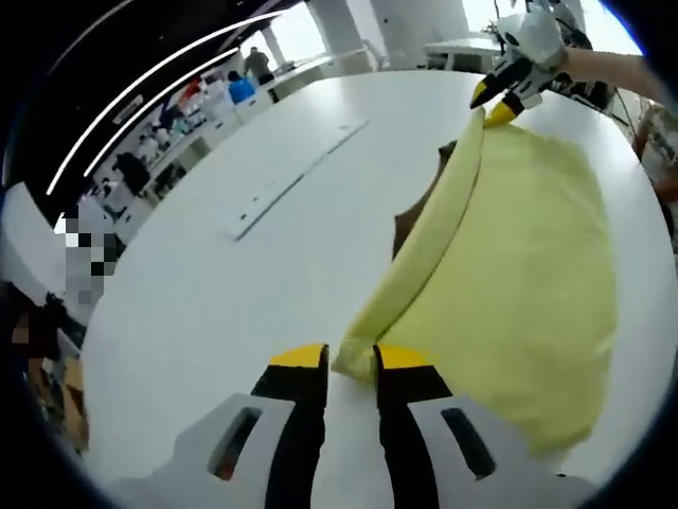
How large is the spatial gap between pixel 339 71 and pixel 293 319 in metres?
3.113

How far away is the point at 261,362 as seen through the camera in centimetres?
15.7

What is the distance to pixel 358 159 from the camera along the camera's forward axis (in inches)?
10.90

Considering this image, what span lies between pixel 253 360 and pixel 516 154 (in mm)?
346

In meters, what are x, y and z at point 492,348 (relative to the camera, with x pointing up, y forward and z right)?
(-0.061, 0.110, 0.089)

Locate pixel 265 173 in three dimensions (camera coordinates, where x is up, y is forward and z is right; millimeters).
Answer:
(128, 340, -139)

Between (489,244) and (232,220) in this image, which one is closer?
(489,244)

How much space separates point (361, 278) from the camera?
0.176m

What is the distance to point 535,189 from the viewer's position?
16.0cm

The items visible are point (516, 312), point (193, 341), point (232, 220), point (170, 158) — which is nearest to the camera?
point (516, 312)

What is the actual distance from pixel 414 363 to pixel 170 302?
32.0 centimetres

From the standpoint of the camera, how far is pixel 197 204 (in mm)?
383

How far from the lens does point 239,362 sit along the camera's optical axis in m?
0.161

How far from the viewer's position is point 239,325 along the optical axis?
184mm

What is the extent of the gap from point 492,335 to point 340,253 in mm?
137

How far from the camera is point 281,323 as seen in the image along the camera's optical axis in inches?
6.80

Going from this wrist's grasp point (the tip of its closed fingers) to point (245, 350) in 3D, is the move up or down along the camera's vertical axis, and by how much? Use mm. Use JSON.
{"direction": "down", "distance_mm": 36}

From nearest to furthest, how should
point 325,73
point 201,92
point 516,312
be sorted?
point 516,312
point 325,73
point 201,92

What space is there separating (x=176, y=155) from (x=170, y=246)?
187.0cm

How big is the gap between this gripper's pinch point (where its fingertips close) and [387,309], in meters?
0.032

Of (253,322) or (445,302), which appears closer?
(445,302)

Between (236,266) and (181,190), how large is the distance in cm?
49.5

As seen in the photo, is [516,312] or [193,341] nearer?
[516,312]

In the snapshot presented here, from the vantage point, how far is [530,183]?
165 mm

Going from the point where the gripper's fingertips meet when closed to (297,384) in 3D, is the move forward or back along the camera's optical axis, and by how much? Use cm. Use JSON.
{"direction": "back", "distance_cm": 5.1}

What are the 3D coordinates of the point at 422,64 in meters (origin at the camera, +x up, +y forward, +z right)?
(2.622, 2.230, 1.030)

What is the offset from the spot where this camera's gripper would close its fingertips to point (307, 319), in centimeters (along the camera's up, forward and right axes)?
(-0.4, 4.4, -3.0)
